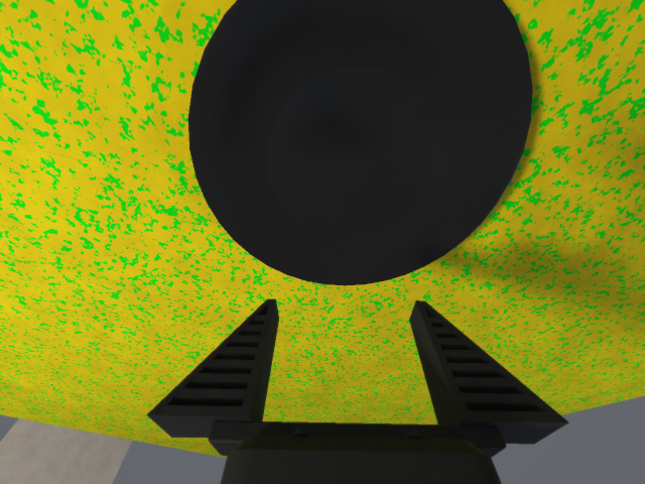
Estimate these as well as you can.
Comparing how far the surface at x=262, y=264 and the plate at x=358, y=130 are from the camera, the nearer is the plate at x=358, y=130.
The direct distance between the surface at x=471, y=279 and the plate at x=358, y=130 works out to 236 mm.
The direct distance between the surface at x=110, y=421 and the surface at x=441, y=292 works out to 838 mm.
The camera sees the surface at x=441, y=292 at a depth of 327 mm.
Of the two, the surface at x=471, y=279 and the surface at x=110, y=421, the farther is the surface at x=110, y=421.
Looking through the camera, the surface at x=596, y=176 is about 228 mm away.
